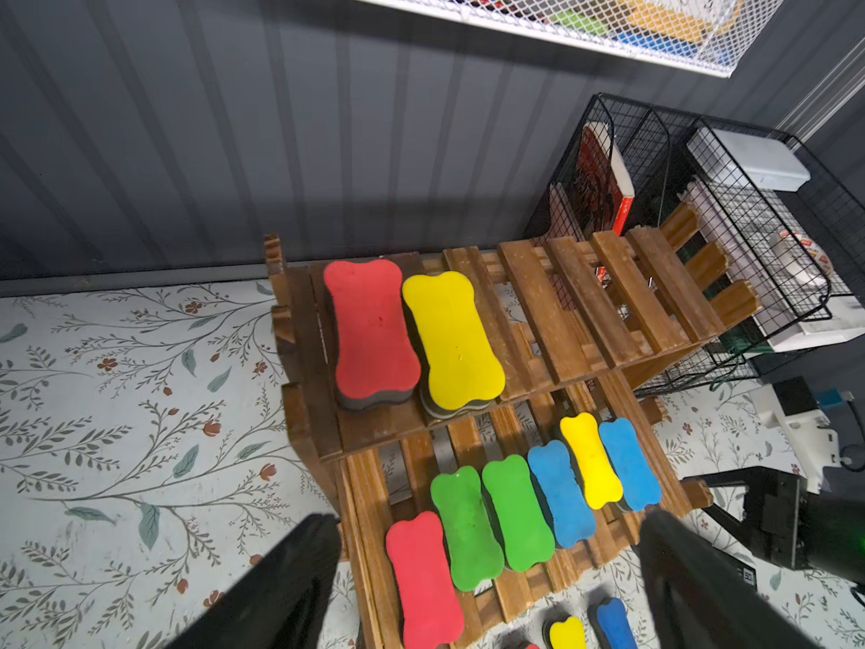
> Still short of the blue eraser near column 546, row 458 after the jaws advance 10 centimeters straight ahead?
yep
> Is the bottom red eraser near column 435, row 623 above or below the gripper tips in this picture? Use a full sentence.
The bottom red eraser near column 435, row 623 appears below the gripper tips in the picture.
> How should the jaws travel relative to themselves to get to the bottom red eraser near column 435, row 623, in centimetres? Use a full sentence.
You'd move 2.9 centimeters to the left, 15.8 centimeters down and 5.6 centimeters forward.
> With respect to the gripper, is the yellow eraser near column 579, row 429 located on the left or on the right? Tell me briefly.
Confirmed: right.
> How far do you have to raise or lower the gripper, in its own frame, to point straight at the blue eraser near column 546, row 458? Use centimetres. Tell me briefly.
You'd move 13.0 centimeters down.
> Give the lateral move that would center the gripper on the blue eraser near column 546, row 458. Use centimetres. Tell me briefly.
From here, 5.0 centimeters to the right.
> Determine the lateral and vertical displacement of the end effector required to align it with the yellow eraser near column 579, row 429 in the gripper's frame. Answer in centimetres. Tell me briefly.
Go 8.1 centimeters to the right and 12.5 centimeters down.
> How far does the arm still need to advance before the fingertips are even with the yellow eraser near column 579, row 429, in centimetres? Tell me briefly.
About 17.6 centimeters along the axis.
